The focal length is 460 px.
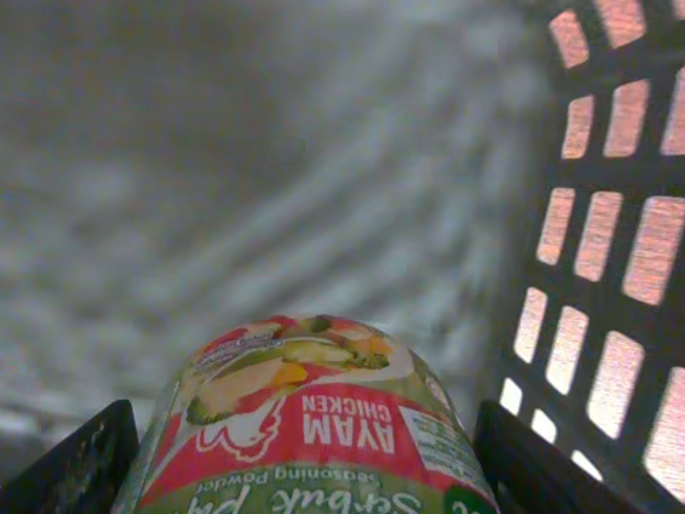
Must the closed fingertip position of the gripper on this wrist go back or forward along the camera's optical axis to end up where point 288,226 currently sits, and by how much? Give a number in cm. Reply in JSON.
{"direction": "forward", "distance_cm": 9.5}

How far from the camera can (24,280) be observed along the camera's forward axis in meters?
0.196

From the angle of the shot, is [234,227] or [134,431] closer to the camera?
[134,431]

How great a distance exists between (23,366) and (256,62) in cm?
17.2

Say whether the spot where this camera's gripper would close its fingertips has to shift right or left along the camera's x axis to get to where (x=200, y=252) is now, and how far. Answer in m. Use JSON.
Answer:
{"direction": "left", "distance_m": 0.054}

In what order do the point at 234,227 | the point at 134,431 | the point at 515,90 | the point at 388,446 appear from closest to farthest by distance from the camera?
the point at 388,446
the point at 134,431
the point at 515,90
the point at 234,227

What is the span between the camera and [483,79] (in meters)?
0.173

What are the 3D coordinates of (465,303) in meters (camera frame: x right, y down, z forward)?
(0.050, 0.019, 0.194)

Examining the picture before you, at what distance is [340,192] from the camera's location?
18.7cm

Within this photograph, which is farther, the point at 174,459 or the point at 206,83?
the point at 206,83

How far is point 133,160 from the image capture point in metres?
0.186

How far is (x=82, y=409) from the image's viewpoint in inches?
8.12

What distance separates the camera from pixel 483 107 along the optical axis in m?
0.175

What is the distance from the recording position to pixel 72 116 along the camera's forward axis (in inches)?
7.21

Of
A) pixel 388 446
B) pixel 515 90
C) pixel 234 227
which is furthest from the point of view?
pixel 234 227

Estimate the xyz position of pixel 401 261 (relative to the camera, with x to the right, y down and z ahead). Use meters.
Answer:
(0.024, 0.002, 0.192)

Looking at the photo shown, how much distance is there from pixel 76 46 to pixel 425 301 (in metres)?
0.176

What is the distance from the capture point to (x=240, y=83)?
18.0cm

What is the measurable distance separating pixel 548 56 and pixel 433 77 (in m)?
0.039

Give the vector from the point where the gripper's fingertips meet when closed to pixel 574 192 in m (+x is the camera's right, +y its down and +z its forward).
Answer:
(0.082, -0.056, 0.060)

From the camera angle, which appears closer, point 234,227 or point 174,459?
point 174,459

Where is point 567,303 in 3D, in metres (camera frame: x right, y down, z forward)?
(0.071, 0.015, 0.152)

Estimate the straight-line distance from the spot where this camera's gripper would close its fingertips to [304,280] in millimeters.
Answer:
103

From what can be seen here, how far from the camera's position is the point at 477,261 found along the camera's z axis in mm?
190

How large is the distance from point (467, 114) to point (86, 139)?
15.4cm

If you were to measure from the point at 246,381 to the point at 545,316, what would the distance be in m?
0.122

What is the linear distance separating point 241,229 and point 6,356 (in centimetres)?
12.8
